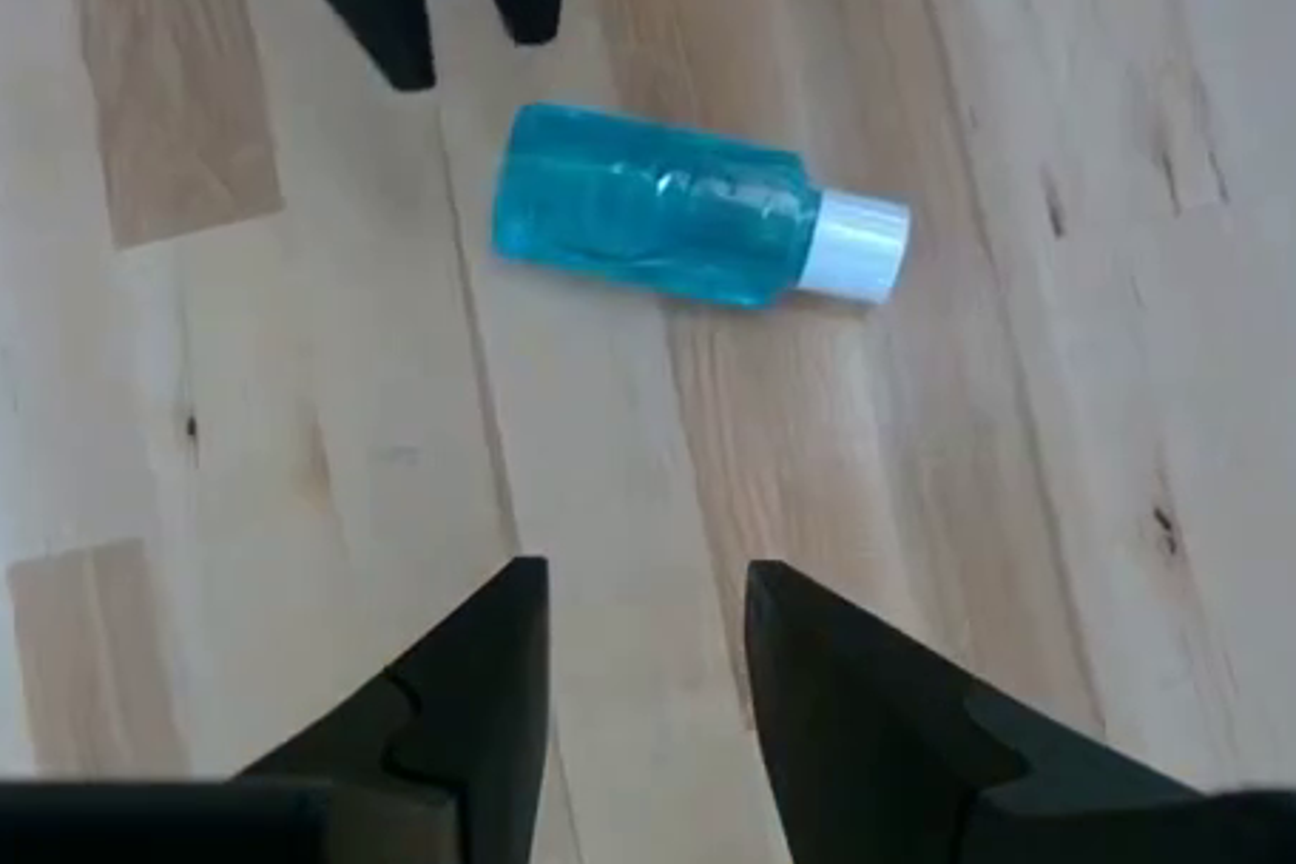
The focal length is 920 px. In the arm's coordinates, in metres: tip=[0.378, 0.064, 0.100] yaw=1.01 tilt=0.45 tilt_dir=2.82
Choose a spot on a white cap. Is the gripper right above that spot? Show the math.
White cap: pixel (859, 231)
Going straight down, the gripper lands at: (658, 549)
Error right in the picture ≈ 0.043 m
Error up in the picture ≈ 0.068 m
Picture right, in the arm's axes = (cos(yaw), sin(yaw)) = (cos(1.01), sin(1.01)) = (0.532, 0.847)
Picture up, in the arm's axes = (-sin(yaw), cos(yaw)) = (-0.847, 0.532)
Move = error right * picture right + error up * picture up = 0.043 * (0.532, 0.847) + 0.068 * (-0.847, 0.532) = (-0.035, 0.073) m
Goal = tip + move = (0.378, 0.064) + (-0.035, 0.073) = (0.343, 0.137) m
Distance to move = sqrt((-0.035)^2 + 0.073^2) = 0.081 m
Lined up (within 0.02 m)? 0.081 >= 0.02, so no
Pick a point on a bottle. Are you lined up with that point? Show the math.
Bottle: pixel (683, 211)
Going straight down, the gripper lands at: (658, 549)
Error right in the picture ≈ 0.005 m
Error up in the picture ≈ 0.074 m
Picture right, in the arm's axes = (cos(yaw), sin(yaw)) = (cos(1.01), sin(1.01)) = (0.532, 0.847)
Picture up, in the arm's axes = (-sin(yaw), cos(yaw)) = (-0.847, 0.532)
Move = error right * picture right + error up * picture up = 0.005 * (0.532, 0.847) + 0.074 * (-0.847, 0.532) = (-0.060, 0.044) m
Goal = tip + move = (0.378, 0.064) + (-0.060, 0.044) = (0.318, 0.108) m
Distance to move = sqrt((-0.060)^2 + 0.044^2) = 0.074 m
Lined up (within 0.02 m)? 0.074 >= 0.02, so no
